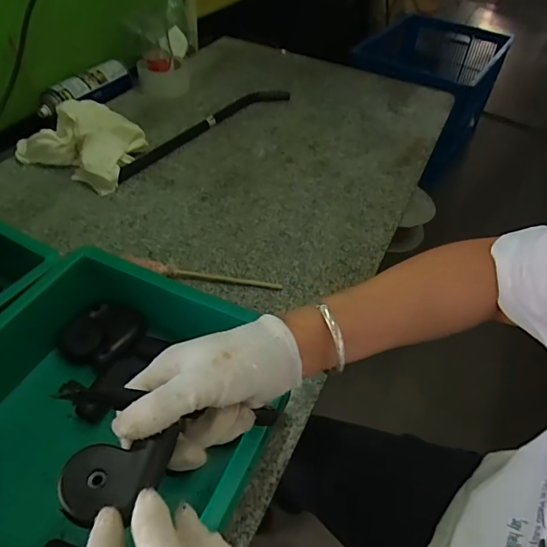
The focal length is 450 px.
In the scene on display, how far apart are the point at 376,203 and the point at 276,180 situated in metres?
0.159

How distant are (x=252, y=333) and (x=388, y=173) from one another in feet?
1.718

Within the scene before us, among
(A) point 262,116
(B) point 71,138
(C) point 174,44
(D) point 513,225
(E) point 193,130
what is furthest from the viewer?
(D) point 513,225

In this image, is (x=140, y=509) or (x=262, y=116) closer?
(x=140, y=509)

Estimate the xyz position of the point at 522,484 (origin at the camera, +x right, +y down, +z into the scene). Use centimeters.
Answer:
(20.2, 17.2, 36.4)

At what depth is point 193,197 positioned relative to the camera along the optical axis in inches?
26.33

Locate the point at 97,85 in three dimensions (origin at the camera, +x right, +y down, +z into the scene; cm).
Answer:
(-32.6, -34.9, 82.9)

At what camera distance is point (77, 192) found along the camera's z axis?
0.656m

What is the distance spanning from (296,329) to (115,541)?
0.154 m

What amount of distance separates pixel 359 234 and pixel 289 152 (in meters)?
0.224

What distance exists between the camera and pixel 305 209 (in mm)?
672

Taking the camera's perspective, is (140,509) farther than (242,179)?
No

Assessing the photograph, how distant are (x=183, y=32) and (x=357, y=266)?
729 mm

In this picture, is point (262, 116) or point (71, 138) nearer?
point (71, 138)

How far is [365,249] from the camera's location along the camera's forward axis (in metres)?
0.616

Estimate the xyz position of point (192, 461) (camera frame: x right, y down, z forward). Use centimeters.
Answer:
(-4.9, 11.4, 27.1)

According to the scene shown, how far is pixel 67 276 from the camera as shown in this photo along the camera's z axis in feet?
1.550

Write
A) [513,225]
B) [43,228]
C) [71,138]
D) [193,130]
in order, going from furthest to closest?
[513,225]
[193,130]
[71,138]
[43,228]

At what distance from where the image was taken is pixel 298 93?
0.935 meters

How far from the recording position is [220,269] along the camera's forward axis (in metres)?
0.577

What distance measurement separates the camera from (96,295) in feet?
1.577

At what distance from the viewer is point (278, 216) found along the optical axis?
0.656m

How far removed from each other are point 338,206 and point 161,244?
0.881ft
